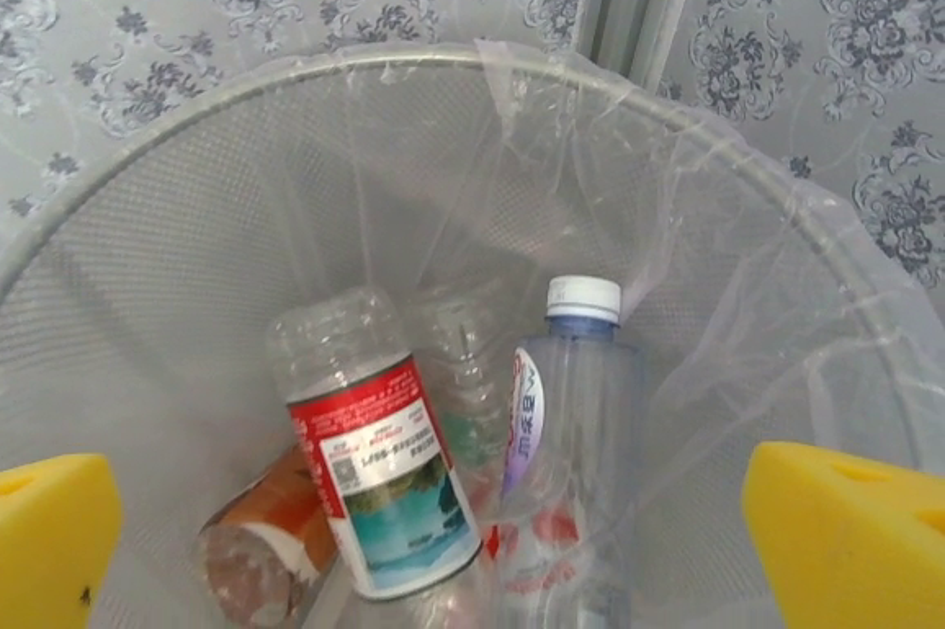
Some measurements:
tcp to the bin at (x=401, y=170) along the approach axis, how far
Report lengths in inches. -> 8.0
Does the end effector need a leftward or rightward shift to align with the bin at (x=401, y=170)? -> left
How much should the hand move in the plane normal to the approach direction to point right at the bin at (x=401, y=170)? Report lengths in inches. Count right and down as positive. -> [-0.4, 0.9]
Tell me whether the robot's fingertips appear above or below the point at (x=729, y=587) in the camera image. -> above
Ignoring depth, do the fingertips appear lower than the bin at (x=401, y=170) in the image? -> yes
